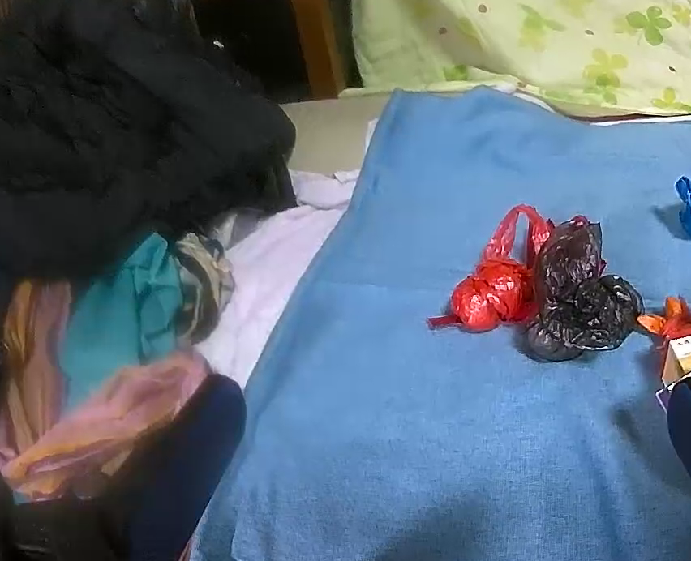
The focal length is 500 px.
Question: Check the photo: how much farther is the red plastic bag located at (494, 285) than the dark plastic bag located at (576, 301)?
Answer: It's 69mm deeper.

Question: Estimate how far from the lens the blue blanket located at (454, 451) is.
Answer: 347mm.

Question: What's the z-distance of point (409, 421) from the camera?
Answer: Its depth is about 383mm.

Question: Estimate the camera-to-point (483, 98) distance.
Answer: Somewhere near 778mm.

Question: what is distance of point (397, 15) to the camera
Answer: Somewhere near 1085mm.

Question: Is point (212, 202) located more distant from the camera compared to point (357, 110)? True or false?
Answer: False

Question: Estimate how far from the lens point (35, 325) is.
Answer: Roughly 482mm.

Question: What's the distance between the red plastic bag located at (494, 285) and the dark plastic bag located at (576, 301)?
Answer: That's roughly 86mm.

